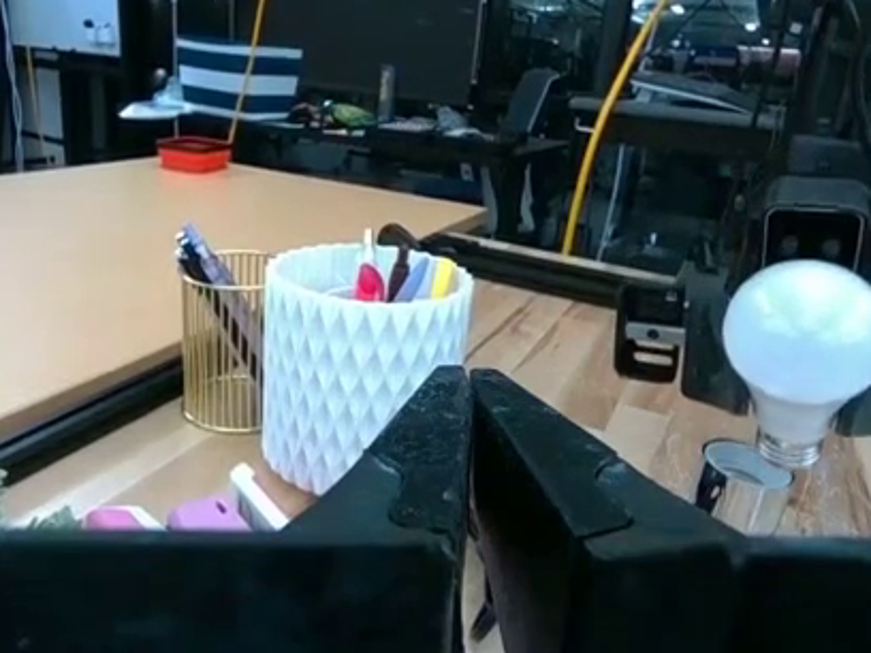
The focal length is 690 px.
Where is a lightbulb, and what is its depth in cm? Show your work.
Pixel: (808, 319)
Edges: (754, 406), (852, 274)
Span in pixels = sqrt((852 - 754)^2 + (406 - 274)^2) = 164 px
True span ≈ 6.3 cm
Distance from the camera = focal length * true span / span in pixels = 690 * 6.3 / 164 = 26.5 cm
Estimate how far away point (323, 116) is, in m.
2.793
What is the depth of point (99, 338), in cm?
57.7
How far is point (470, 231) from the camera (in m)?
1.178
